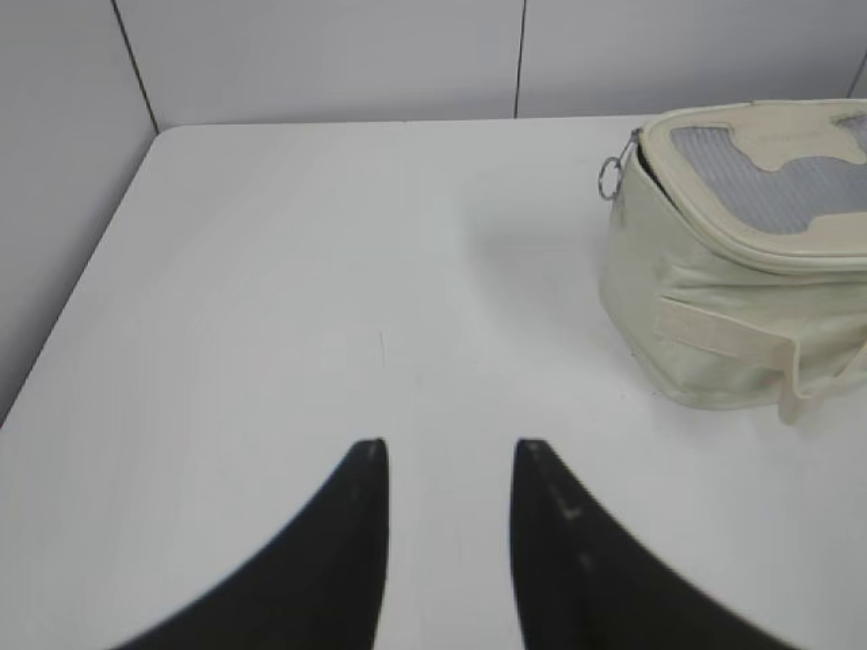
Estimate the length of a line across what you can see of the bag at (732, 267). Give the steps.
True size ~ 20.1 cm
Opposite edges: (732, 106), (732, 406)
Size in the image = 406 - 106 = 300 px
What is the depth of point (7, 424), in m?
0.446
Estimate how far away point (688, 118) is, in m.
0.448
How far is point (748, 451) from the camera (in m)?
0.421
